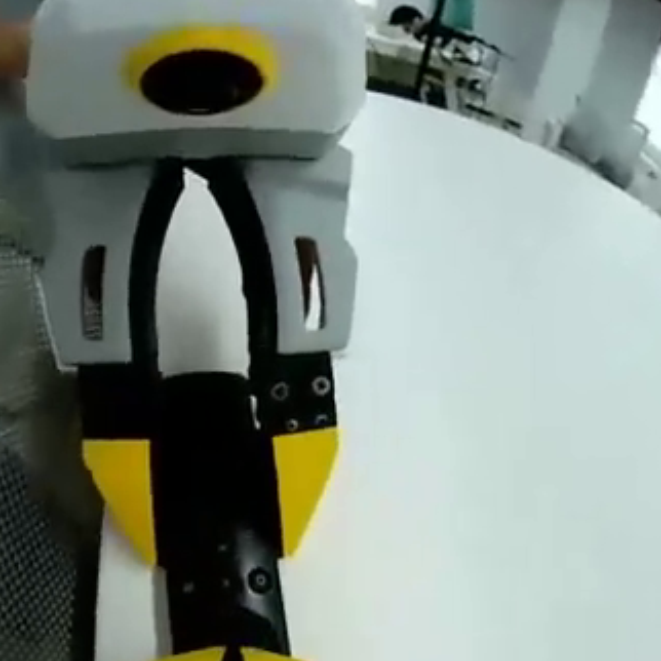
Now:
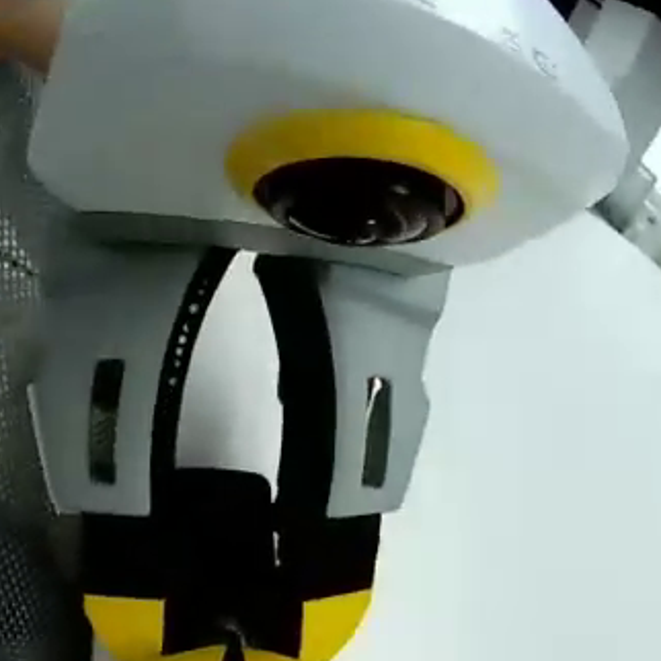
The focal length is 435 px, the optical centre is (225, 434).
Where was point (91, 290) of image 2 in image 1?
[77, 203]
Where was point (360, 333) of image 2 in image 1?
[283, 206]
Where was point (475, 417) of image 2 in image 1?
[456, 331]
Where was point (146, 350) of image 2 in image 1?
[120, 236]
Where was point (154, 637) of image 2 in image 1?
[145, 492]
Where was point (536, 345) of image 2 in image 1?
[519, 273]
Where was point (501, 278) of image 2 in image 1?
[479, 219]
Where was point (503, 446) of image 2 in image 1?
[489, 355]
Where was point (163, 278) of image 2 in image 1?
[126, 186]
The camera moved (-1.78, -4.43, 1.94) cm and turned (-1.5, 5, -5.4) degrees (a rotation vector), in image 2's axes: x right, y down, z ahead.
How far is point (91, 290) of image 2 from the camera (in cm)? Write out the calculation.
In image 1: (77, 203)
Lens distortion: too large to triangulate
Estimated depth ~ 8.2 cm
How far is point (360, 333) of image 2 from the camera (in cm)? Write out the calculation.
In image 1: (283, 206)
Lens distortion: too large to triangulate
Estimated depth ~ 9.2 cm
